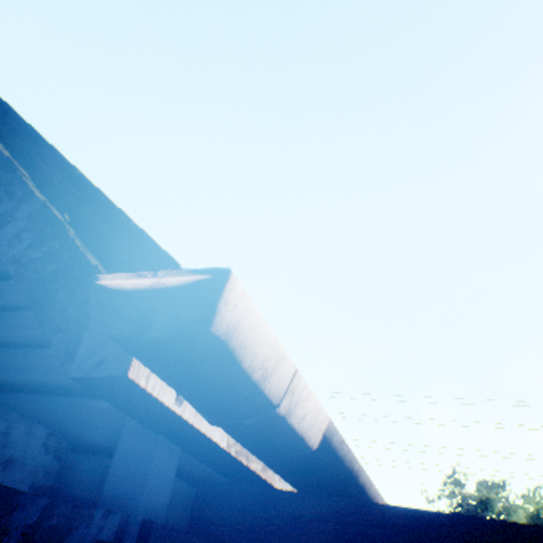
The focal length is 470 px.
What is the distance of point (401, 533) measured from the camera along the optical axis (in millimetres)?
1260

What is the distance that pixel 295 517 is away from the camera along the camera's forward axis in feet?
4.45

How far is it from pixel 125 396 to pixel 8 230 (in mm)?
726

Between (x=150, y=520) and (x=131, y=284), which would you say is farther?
(x=150, y=520)

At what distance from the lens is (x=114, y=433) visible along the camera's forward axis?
136 cm

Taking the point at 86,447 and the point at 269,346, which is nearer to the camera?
the point at 269,346

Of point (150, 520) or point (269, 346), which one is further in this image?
point (150, 520)

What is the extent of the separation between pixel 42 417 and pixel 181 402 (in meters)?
0.65

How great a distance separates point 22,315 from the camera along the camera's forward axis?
180 cm

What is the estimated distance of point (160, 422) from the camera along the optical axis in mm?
1198

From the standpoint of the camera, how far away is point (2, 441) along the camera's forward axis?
1.16 metres

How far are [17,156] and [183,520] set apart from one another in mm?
1257

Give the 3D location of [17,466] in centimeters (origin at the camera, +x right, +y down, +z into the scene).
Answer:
(-66, 51, 120)

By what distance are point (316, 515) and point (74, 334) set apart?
0.83 m

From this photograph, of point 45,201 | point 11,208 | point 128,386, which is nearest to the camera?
point 128,386

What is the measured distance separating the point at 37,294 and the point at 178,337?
0.65m

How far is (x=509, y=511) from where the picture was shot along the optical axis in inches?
3180

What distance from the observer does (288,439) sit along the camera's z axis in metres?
1.16

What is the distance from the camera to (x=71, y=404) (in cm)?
147

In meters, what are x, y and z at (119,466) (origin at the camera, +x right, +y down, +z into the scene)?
(-0.42, 0.54, 1.28)

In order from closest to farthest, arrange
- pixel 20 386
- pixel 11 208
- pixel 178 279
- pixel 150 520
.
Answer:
pixel 178 279 → pixel 150 520 → pixel 11 208 → pixel 20 386

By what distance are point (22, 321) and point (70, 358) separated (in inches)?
35.9

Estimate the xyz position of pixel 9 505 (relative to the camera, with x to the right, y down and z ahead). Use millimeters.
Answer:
(-728, 647, 1273)
